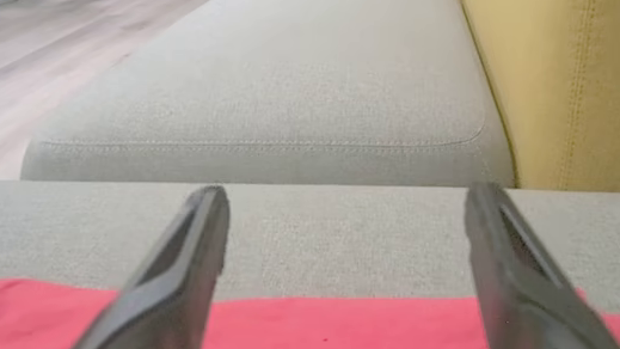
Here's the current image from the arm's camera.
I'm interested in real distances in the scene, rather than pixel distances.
**Let me check the distance from point (606, 13) to point (553, 115).**
4.2 inches

**Is point (553, 115) further away from the camera than point (606, 13)?**
yes

**What's the distance from my viewpoint to point (504, 106)?**
27.1 inches

